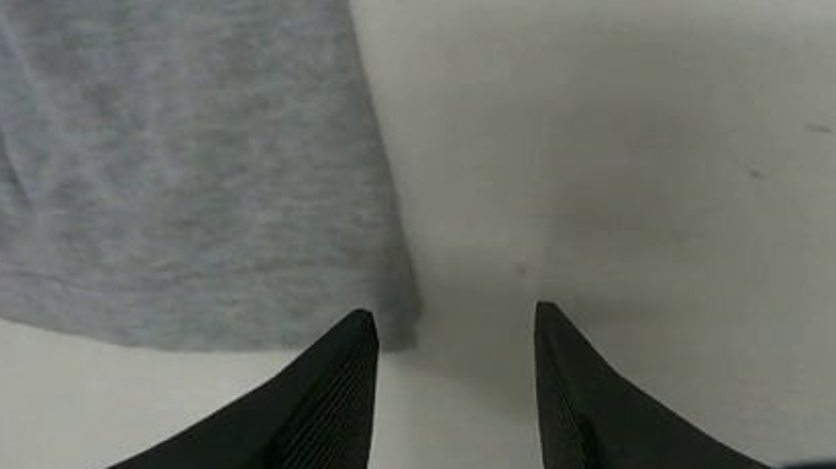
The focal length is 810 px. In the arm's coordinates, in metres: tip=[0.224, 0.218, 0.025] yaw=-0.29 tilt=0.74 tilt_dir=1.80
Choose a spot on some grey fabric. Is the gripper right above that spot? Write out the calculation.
Grey fabric: pixel (102, 127)
Going straight down, the gripper lands at: (477, 307)
Offset right in the image: about -0.093 m
Offset up in the image: about 0.033 m
Image right, in the arm's axes = (cos(yaw), sin(yaw)) = (cos(-0.29), sin(-0.29)) = (0.958, -0.286)
Image up, in the arm's axes = (-sin(yaw), cos(yaw)) = (0.286, 0.958)
Move = offset right * image right + offset up * image up = -0.093 * (0.958, -0.286) + 0.033 * (0.286, 0.958) = (-0.080, 0.058) m
Target = tip + move = (0.224, 0.218) + (-0.080, 0.058) = (0.144, 0.276) m
Length of the move = sqrt((-0.080)^2 + 0.058^2) = 0.099 m
Lined up (within 0.02 m)? 0.099 >= 0.02, so no
